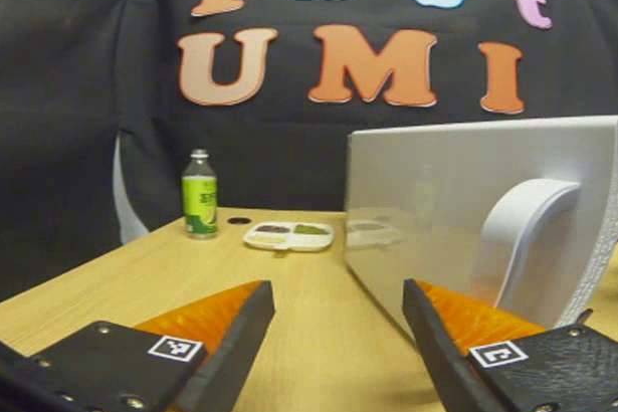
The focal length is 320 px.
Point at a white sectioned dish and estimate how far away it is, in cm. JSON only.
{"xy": [287, 236], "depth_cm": 58.8}
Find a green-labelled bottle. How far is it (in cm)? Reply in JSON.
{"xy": [199, 196], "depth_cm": 55.7}
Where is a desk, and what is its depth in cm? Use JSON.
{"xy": [316, 355], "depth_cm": 24.5}
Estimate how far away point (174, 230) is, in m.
0.608
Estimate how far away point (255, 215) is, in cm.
78.5
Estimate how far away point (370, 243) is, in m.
0.360
